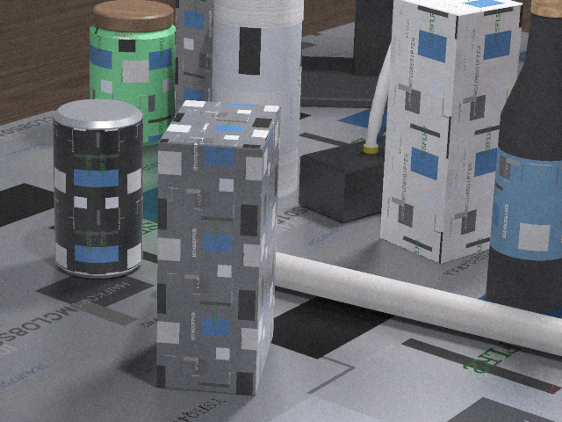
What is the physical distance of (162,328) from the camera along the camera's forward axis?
1.008 m

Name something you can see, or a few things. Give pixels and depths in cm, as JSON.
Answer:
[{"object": "box", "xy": [446, 122], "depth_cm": 120.3}, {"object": "can", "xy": [98, 187], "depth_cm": 116.2}]

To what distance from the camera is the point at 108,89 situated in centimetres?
147.2

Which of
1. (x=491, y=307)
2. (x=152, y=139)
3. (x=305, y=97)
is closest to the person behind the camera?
(x=491, y=307)

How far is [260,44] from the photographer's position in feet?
4.324

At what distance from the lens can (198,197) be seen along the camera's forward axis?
38.40 inches

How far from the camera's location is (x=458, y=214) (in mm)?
1236

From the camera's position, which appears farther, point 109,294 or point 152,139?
point 152,139

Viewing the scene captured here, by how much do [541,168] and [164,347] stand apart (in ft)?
0.990

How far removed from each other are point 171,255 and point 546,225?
0.295 metres

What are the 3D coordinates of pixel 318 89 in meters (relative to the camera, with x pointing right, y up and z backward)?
(0.039, 0.127, -1.663)

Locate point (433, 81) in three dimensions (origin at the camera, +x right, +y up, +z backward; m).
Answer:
(0.115, 0.098, -1.205)

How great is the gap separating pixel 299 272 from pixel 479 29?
22.6 centimetres

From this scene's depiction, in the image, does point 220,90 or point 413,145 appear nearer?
point 413,145

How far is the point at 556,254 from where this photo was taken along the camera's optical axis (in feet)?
3.761

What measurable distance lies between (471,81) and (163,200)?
12.72 inches

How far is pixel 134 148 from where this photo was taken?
1.168m

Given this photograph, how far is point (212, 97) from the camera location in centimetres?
136.3
